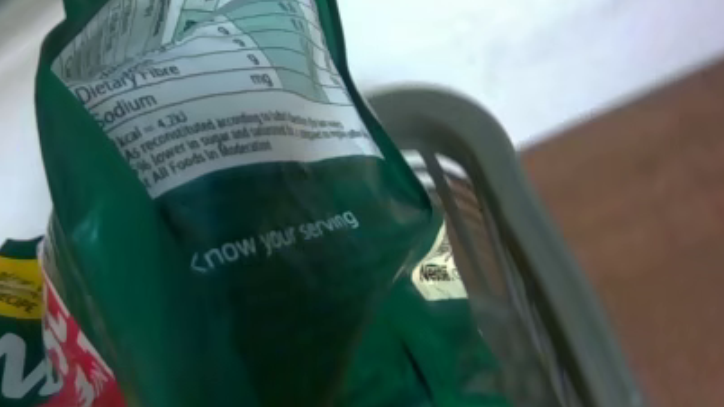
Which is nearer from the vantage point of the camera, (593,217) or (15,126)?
(15,126)

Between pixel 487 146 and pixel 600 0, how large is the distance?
242mm

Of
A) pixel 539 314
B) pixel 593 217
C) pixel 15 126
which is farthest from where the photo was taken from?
pixel 593 217

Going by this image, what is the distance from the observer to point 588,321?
253mm

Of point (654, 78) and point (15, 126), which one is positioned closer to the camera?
point (15, 126)

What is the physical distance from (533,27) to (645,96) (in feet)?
0.565

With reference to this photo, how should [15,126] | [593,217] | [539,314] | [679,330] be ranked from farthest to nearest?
[593,217], [679,330], [15,126], [539,314]

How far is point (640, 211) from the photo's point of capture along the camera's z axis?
0.541 meters

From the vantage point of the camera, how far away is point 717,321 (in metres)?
0.485

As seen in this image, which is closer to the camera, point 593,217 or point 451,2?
point 451,2

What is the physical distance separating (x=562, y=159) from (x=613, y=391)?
37.6 centimetres

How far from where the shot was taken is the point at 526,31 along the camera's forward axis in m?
0.477

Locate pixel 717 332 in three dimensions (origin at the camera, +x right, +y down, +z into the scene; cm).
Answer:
(26.4, 9.8, 48.2)

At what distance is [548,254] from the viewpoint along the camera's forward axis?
0.888ft

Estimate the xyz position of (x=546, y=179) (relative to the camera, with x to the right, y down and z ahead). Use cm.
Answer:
(17.1, -2.3, 58.5)

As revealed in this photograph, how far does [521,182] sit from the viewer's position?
289 mm

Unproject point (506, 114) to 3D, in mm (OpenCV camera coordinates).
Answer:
(129, -81, 561)

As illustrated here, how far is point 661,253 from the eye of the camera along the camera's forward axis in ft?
1.710

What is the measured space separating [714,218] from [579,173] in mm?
109

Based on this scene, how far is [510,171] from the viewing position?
0.293 m

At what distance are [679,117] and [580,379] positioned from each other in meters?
0.395

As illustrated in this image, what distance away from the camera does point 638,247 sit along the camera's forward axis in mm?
529

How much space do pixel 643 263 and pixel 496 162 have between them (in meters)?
0.289
